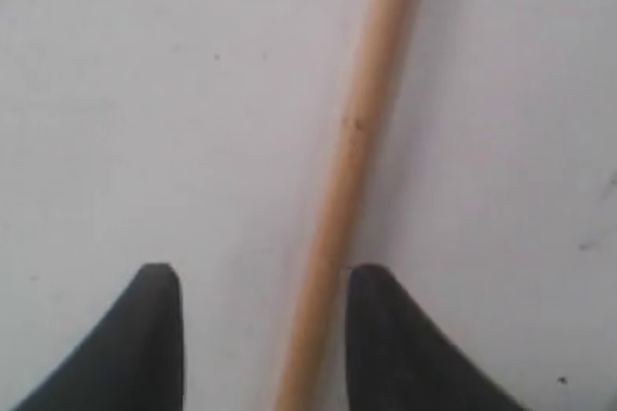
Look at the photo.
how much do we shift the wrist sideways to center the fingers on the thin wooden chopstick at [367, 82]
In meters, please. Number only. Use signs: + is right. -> +0.021
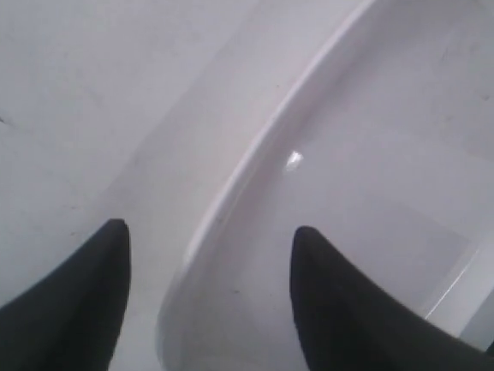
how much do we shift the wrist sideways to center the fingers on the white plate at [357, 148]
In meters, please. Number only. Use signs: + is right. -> +0.069
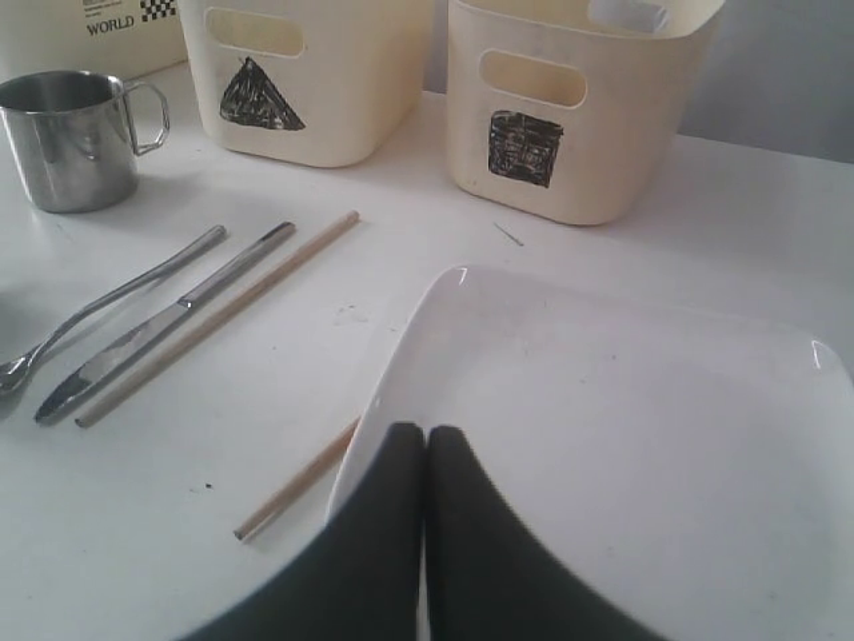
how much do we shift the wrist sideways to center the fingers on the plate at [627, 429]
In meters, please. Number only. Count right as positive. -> +0.109
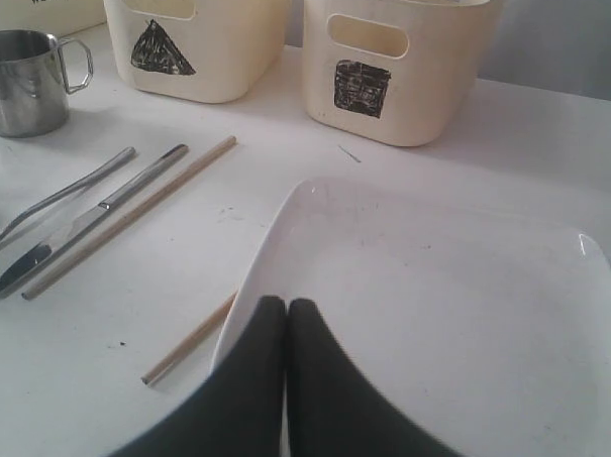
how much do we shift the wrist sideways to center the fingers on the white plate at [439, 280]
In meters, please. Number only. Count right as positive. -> +0.114
